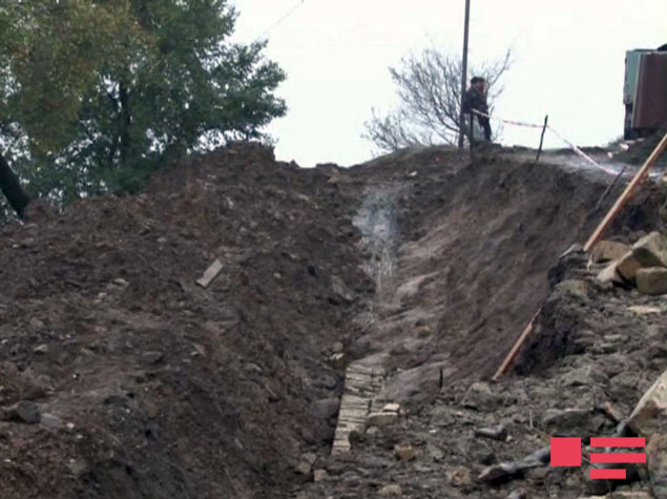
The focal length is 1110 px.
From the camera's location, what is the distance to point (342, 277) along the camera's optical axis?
1669cm

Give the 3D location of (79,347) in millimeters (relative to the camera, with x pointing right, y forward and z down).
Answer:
(-2232, 9727, 858)

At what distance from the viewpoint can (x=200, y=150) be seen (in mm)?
26016

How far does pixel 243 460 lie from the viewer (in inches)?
351

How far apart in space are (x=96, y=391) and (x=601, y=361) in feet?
12.3

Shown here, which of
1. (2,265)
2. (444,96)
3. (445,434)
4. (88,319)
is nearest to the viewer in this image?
(445,434)

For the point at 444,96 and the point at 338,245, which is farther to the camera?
the point at 444,96

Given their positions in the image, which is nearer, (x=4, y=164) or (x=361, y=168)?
(x=4, y=164)

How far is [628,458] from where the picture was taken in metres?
5.45

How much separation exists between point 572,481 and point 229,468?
3563mm

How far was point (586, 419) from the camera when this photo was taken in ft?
21.5

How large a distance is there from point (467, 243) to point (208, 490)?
9.04 meters

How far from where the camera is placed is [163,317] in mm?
11484

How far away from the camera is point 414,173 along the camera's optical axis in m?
23.5

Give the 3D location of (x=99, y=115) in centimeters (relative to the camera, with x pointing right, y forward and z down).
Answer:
(-517, 2444, -297)

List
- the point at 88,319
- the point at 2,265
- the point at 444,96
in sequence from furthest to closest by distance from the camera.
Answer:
the point at 444,96, the point at 2,265, the point at 88,319

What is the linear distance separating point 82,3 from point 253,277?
238 inches

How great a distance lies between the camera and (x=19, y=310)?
35.4ft

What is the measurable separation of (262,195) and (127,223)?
4797 mm

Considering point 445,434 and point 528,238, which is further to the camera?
point 528,238

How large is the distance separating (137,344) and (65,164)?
15223 millimetres

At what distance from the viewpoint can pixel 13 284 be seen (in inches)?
493

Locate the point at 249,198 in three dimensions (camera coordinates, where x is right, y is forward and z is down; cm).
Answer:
(-146, 1922, -89)
